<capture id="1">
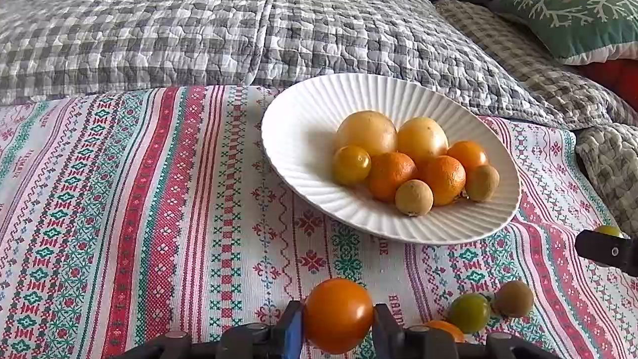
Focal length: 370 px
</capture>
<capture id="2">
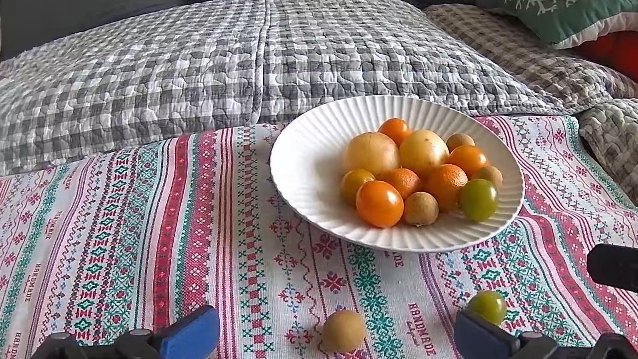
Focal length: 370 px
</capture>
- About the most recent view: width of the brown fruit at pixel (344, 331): 0.03 m.
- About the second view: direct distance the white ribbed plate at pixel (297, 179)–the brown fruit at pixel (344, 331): 0.13 m.
